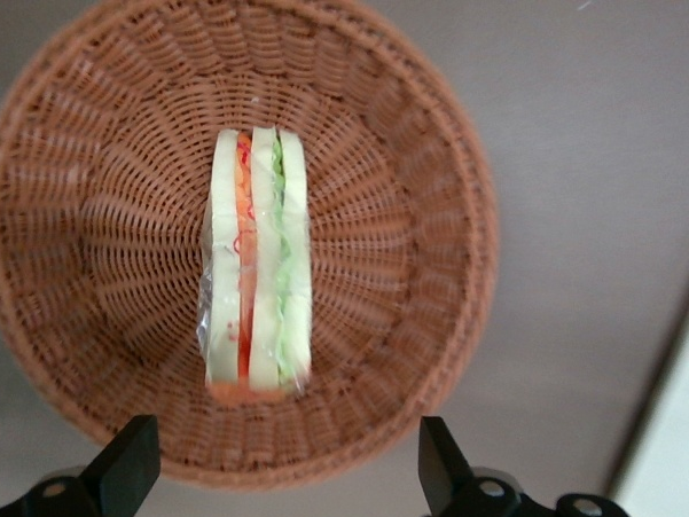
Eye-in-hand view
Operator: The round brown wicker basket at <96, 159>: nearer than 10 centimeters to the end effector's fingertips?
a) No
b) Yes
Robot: a) No
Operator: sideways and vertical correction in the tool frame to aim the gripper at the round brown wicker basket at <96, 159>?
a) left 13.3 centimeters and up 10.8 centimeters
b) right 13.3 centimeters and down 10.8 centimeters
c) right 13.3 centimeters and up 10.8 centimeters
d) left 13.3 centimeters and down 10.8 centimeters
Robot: a) left 13.3 centimeters and up 10.8 centimeters
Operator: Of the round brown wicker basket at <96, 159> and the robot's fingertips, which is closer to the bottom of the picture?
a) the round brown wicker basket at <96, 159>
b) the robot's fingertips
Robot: b) the robot's fingertips
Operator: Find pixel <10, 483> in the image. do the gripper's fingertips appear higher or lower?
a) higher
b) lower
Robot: a) higher
